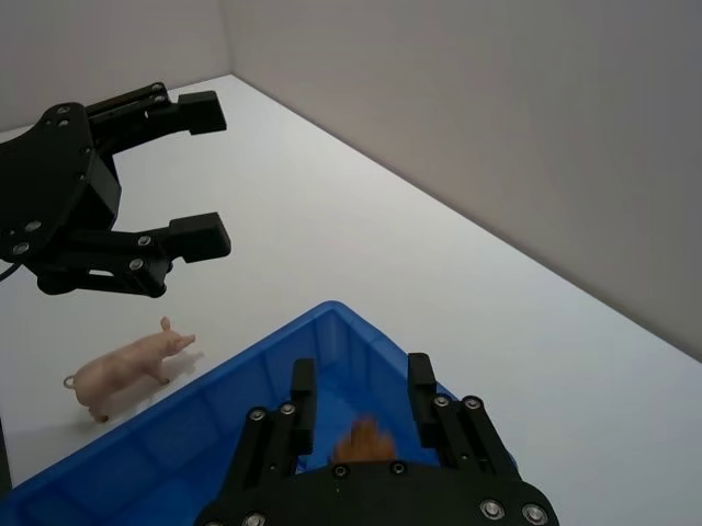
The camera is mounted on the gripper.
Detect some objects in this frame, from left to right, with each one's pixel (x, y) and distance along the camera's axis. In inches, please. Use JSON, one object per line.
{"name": "pink toy pig", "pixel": [104, 376], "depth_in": 12.7}
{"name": "blue plastic bin", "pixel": [165, 465], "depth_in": 11.7}

